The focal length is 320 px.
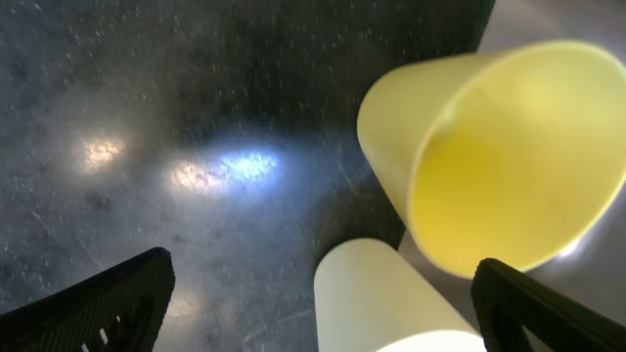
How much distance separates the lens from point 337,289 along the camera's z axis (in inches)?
6.31

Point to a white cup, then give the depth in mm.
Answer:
[392, 303], 136 mm

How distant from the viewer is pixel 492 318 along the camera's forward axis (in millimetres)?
88

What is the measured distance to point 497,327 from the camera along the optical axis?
0.086m

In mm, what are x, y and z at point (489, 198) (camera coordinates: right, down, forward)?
(80, 10, 137)

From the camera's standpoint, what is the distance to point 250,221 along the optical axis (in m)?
0.175

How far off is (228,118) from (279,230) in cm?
6.9

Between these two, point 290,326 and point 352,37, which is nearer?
point 352,37

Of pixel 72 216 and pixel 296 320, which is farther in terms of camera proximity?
pixel 296 320

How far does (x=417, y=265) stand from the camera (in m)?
0.214

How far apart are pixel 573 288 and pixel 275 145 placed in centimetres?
28.4

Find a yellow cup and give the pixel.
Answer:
(499, 155)

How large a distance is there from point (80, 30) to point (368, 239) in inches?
6.93

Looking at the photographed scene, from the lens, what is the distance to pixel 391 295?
141 mm

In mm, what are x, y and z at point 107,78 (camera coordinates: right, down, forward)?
(-86, -42, 136)

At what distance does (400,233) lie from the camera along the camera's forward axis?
202 mm

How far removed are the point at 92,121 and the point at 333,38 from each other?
11.7 centimetres

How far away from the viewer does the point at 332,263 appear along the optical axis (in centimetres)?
18.2

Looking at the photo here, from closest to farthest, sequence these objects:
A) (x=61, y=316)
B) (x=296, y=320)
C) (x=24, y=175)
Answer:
1. (x=61, y=316)
2. (x=24, y=175)
3. (x=296, y=320)
